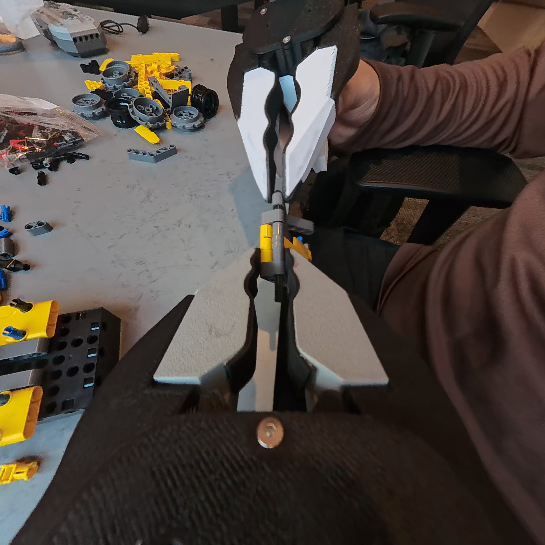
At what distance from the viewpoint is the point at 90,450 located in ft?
0.165

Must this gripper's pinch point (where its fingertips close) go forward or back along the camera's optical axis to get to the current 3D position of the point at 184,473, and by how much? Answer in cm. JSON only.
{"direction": "back", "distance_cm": 10.8}

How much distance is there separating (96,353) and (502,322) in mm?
258

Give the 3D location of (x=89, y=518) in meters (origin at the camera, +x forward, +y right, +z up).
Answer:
(0.039, -0.031, -0.042)

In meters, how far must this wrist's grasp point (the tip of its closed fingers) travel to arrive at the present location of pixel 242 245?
0.065

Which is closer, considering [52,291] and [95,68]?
[52,291]

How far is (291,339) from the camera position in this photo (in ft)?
0.251

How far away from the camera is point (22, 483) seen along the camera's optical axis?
0.399 feet

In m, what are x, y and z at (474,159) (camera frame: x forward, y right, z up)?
(0.300, 0.265, 0.148)

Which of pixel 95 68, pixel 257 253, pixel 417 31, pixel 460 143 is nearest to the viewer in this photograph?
pixel 257 253

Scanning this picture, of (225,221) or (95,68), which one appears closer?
(225,221)

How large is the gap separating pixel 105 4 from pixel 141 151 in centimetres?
50.6

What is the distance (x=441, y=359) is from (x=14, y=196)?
0.397m

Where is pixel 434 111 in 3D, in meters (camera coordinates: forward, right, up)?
(0.253, 0.179, 0.178)

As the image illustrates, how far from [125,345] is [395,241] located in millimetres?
1204

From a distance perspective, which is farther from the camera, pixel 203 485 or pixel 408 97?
pixel 408 97

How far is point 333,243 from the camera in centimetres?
32.9

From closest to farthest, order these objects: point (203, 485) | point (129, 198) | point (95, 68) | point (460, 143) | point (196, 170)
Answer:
point (203, 485) < point (129, 198) < point (196, 170) < point (460, 143) < point (95, 68)

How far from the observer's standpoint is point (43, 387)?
0.405 feet

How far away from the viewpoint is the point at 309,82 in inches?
5.67

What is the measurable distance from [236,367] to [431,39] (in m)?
0.966

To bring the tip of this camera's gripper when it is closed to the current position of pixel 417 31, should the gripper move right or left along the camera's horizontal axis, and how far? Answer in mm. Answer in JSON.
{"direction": "right", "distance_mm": 389}

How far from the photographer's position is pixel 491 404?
146mm

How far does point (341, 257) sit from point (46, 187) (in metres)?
0.336

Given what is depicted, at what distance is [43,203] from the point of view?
21.2 cm

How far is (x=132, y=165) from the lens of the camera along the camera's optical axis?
247 mm

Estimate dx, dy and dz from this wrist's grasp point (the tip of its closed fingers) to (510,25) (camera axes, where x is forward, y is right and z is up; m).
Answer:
(2.696, 2.965, 3.066)
